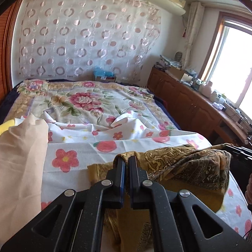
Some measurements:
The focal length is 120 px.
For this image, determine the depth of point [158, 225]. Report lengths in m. roughly 0.04 m
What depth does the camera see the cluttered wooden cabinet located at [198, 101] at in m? roughly 1.22 m
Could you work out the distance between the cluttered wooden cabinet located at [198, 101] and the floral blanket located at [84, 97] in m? roughly 1.24 m
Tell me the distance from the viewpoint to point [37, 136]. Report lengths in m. roughly 0.17 m
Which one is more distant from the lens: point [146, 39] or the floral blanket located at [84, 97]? point [146, 39]
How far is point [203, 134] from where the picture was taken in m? roughly 1.17 m
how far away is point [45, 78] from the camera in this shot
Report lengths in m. roughly 1.41 m
